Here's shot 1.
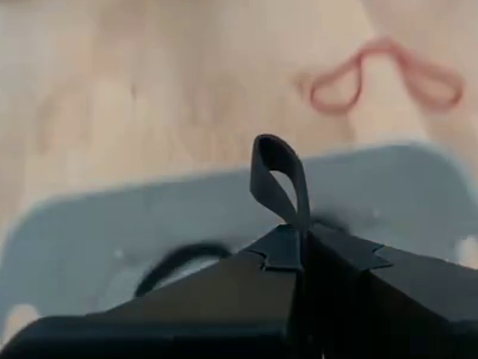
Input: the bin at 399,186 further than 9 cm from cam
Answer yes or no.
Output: yes
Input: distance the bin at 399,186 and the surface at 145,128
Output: It's about 18.4 cm.
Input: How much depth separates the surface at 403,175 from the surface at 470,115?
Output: I'd say 7.9 cm.
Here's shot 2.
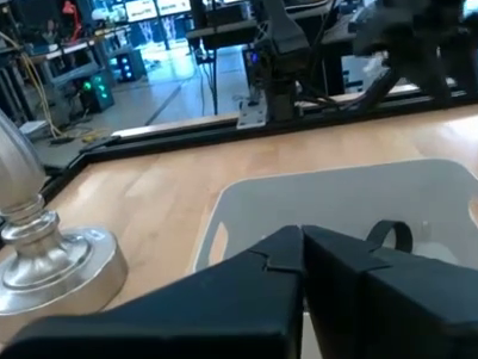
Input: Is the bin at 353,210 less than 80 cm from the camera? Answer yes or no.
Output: yes
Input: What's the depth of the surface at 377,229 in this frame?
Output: Depth: 32.6 cm.
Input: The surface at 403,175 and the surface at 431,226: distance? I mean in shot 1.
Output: About 3.2 cm, straight-line.
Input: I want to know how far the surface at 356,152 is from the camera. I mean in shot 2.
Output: Approximately 53.4 cm.
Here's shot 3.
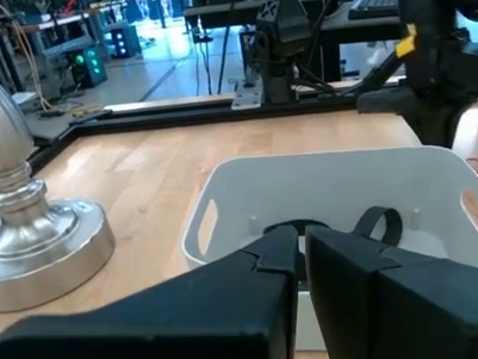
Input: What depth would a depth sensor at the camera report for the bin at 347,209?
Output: Its depth is about 33.6 cm.
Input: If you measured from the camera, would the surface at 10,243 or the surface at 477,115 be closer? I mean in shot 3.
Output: the surface at 10,243
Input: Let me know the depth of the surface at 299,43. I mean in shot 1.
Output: I'd estimate 30.1 cm.
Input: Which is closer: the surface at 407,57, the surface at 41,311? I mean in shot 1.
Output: The surface at 41,311, by the look of it.
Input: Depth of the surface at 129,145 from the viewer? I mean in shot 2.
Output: 70.4 cm.
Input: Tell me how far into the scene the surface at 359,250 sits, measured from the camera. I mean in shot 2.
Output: Estimated at 8.1 cm.
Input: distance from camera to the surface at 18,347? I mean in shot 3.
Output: It's about 3.6 cm away.
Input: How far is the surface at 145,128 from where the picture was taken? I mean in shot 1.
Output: 28.5 cm from the camera.
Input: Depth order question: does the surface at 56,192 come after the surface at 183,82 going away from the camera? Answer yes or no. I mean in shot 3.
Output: no
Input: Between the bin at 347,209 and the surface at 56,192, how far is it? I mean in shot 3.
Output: Roughly 37.9 cm in a straight line.
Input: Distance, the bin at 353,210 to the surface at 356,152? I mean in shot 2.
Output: They're about 22.4 cm apart.
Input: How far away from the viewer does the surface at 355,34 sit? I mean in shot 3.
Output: Somewhere near 105.5 cm.
